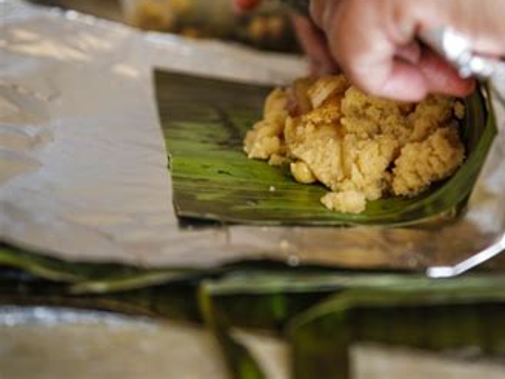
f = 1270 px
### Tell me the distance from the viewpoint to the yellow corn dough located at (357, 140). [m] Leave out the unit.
0.60

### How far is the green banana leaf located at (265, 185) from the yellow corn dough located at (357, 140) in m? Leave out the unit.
0.05

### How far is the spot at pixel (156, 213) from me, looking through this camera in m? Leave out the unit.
0.56

